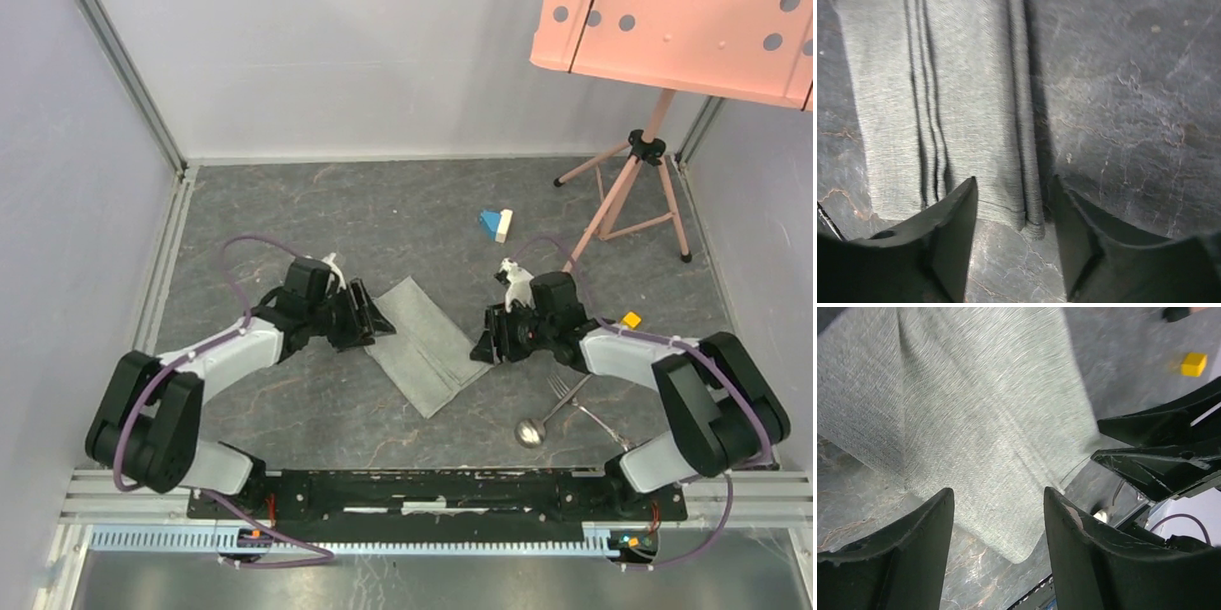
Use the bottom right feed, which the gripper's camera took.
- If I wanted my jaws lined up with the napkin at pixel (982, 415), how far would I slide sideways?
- left by 1.0 cm
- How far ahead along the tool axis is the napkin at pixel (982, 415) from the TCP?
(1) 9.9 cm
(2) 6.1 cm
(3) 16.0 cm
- 2
